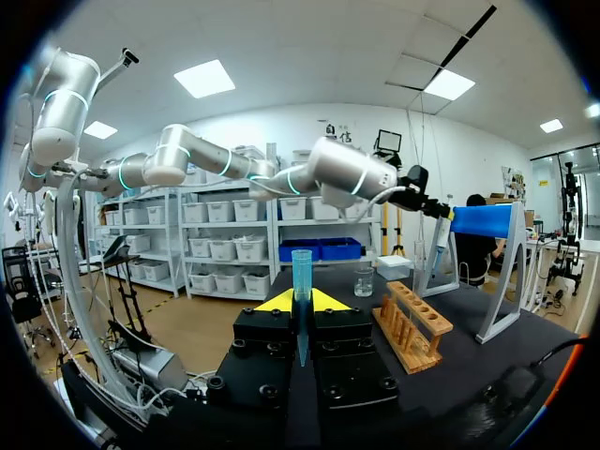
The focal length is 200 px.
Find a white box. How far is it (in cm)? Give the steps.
Pixel: (294, 205)
Edge pixels: (281, 208), (305, 208)
Size in the image = 305 − 281 = 24 px
True size ≈ 24.6 cm
Distance from the camera = focal length × true size / size in the image = 200 × 24.6 / 24 = 205.0 cm
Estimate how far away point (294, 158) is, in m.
2.14
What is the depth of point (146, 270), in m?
2.18
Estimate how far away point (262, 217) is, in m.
2.21
